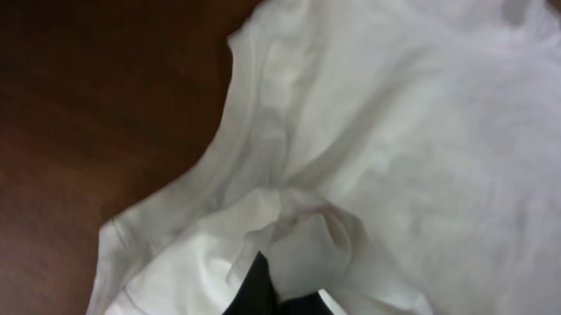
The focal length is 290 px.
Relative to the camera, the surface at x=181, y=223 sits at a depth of 0.18 m.
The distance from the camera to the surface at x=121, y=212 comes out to 0.17 m.
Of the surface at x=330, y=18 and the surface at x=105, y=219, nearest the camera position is the surface at x=105, y=219.
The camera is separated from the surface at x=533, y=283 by 0.21 m.
